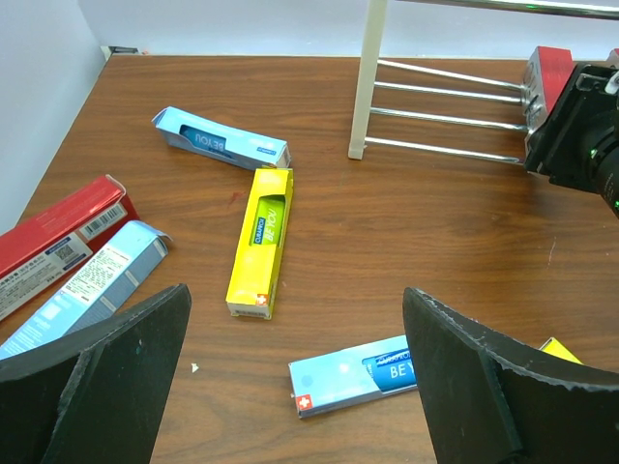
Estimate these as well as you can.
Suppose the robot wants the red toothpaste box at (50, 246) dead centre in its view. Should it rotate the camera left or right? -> Left.
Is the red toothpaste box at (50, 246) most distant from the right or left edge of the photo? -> Right.
